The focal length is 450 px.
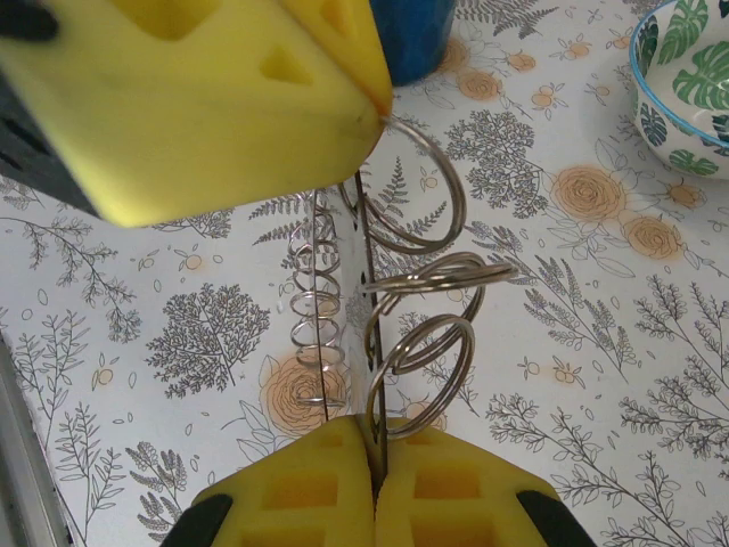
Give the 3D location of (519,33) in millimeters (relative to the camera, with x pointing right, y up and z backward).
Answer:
(112, 176, -325)

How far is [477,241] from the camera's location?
0.807 ft

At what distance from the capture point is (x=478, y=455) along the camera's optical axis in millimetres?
74

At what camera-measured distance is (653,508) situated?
0.183m

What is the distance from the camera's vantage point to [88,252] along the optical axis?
0.252 meters

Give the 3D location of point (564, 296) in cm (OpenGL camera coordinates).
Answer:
(10.1, -1.2, -22.8)

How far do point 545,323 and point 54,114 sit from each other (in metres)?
0.220

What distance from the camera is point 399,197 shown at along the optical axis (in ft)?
0.856

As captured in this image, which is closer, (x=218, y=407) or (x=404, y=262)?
(x=218, y=407)

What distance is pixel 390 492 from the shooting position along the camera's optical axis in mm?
63

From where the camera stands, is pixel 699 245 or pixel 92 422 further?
pixel 699 245

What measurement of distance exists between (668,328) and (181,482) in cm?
24.1

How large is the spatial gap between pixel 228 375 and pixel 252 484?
0.160 metres

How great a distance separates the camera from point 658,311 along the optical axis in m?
0.223

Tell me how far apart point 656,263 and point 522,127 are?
0.115 meters

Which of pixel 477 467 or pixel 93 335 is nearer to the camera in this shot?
pixel 477 467

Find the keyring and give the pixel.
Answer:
[456, 272]

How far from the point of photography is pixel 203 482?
0.639ft
